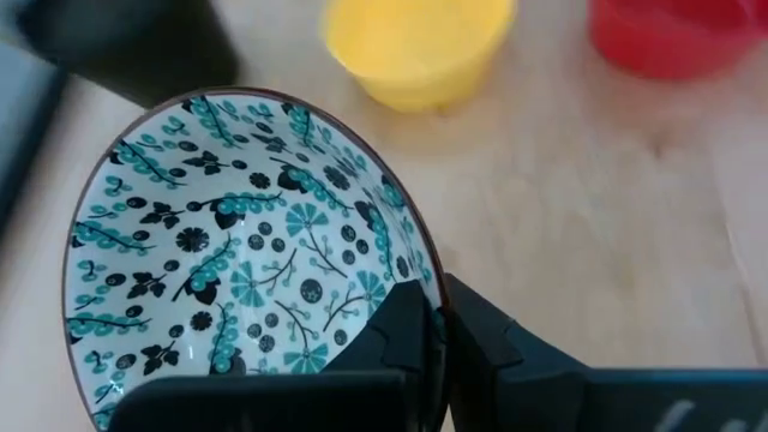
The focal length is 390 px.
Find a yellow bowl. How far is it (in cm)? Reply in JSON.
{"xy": [414, 47], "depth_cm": 28.5}
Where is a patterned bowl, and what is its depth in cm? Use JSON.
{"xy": [249, 235], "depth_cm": 14.7}
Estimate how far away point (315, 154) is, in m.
0.117
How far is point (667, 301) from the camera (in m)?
0.196
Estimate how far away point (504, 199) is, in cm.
23.4
